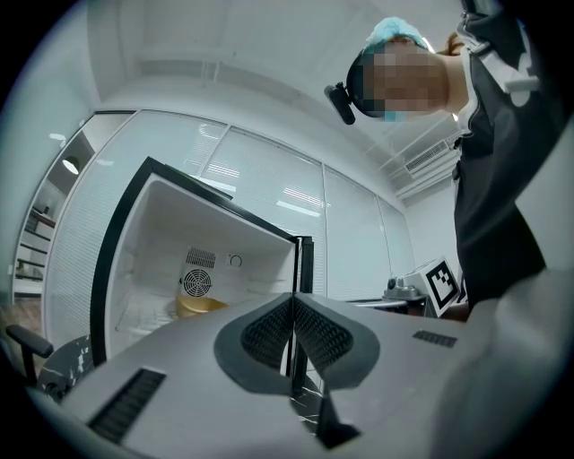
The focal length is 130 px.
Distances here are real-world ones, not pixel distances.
Operator: distance pixel <288, 102> and pixel <187, 289>
Use a full sentence.
Robot: Pixel <187, 289> lies at a distance from pixel <288, 102> of about 2.664 m.
Operator: Depth to pixel <184, 121>, please. Use a full sentence.
Robot: Relative to the camera, pixel <184, 121> sits at a depth of 0.890 m.
Operator: I'd like to know which is nearer the camera: pixel <194, 238> or pixel <187, 289>. Use a full sentence.
Robot: Of pixel <194, 238> and pixel <187, 289>, the lower depth value goes to pixel <187, 289>.
Operator: How distant is pixel <261, 240> from pixel <334, 342>? Use a full sentence.
Robot: Measured point to point, pixel <334, 342> and pixel <261, 240> are 0.318 m apart.
Operator: what depth is pixel <288, 102> at
Use a full sentence.
Robot: The estimated depth of pixel <288, 102> from the camera is 1.736 m.
